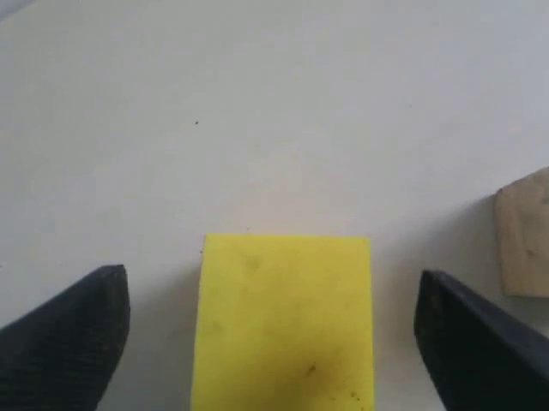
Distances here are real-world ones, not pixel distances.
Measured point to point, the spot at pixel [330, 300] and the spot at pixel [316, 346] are 15 mm apart.
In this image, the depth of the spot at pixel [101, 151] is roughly 224 mm.
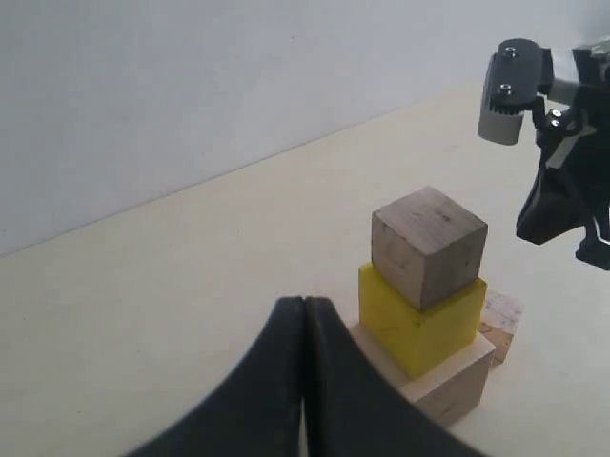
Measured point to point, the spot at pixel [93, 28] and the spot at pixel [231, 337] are 364 mm apart.
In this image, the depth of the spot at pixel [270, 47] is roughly 634 mm.
